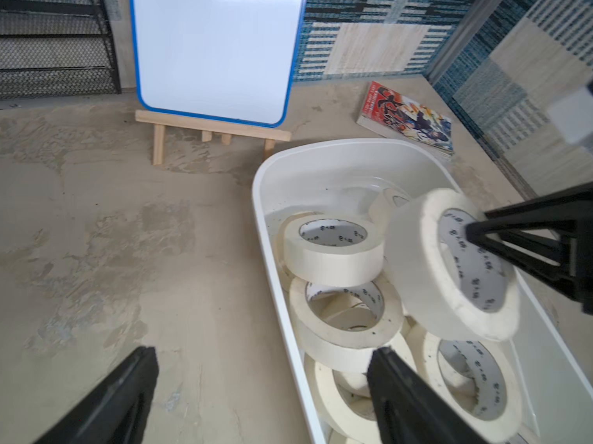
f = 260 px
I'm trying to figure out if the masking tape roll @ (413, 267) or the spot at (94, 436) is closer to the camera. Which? the spot at (94, 436)
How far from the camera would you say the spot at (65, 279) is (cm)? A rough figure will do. 29 cm
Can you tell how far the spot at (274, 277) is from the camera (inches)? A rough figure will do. 11 in
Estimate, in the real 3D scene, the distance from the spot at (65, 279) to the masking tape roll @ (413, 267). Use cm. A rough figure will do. 38 cm
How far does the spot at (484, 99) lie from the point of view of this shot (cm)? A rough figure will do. 72 cm
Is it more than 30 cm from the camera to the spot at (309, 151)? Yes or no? yes
